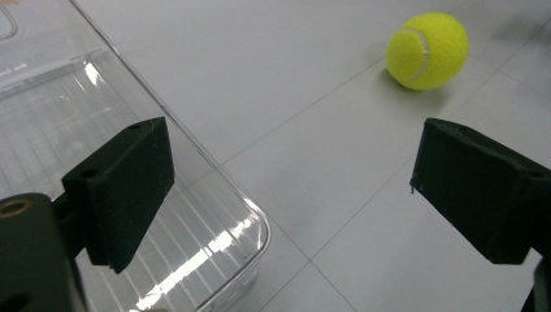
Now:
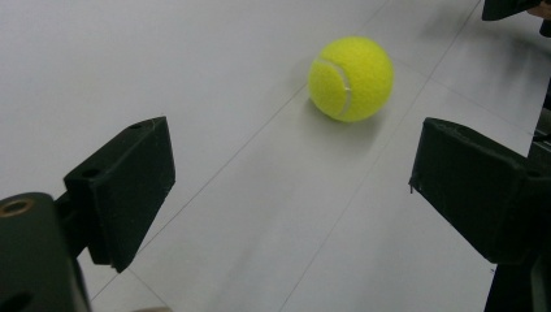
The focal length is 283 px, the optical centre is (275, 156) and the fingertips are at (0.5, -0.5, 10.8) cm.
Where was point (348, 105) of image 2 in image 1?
[424, 68]
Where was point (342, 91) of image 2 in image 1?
[421, 54]
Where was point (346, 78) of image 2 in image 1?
[425, 42]
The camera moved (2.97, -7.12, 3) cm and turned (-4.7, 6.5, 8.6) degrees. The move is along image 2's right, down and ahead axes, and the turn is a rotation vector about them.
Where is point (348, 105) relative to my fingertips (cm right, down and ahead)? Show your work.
In image 1: (424, 68)
Lens distortion: small
With the camera's turn undone = (424, 68) rotated by (4.7, -6.5, -8.6) degrees = (373, 28)
Shift in y = 28 − 105 = -77 px
Pixels from centre = 28 − 156 = -128 px
Depth = (focal length × move down − pixels from centre × move ahead) / shift = (283 × (-7.12) − (-128) × 3) / (-77) = (-2014.96 − (-384)) / (-77) = -1630.96 / (-77) = 21.2 cm
Right of the camera = (x − centre x) × depth / focal length = (348 − 275) × 21.2 / 283 = 5.5 cm
Down from the camera = (y − centre y) × depth / focal length = (105 − 156) × 21.2 / 283 = -3.8 cm
Offset = (right, down, depth) − fingertips = (5.5, -3.8, 21.2) − (0.5, -0.5, 10.8) = (5.0, -3.3, 10.4) cm
If I closed now, would that point be between the fingertips? no
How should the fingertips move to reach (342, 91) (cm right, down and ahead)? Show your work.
In image 1: (421, 54)
Lens distortion: small
With the camera's turn undone = (421, 54) rotated by (4.7, -6.5, -8.6) degrees = (369, 14)
Shift in y = 14 − 91 = -77 px
Pixels from centre = 14 − 156 = -142 px
Depth = (focal length × move down − pixels from centre × move ahead) / shift = (283 × (-7.12) − (-142) × 3) / (-77) = (-2014.96 − (-426)) / (-77) = -1588.96 / (-77) = 20.6 cm
Right of the camera = (x − centre x) × depth / focal length = (342 − 275) × 20.6 / 283 = 4.9 cm
Down from the camera = (y − centre y) × depth / focal length = (91 − 156) × 20.6 / 283 = -4.7 cm
Offset = (right, down, depth) − fingertips = (4.9, -4.7, 20.6) − (0.5, -0.5, 10.8) = (4.4, -4.2, 9.8) cm
If I closed now, would that point be between the fingertips? no
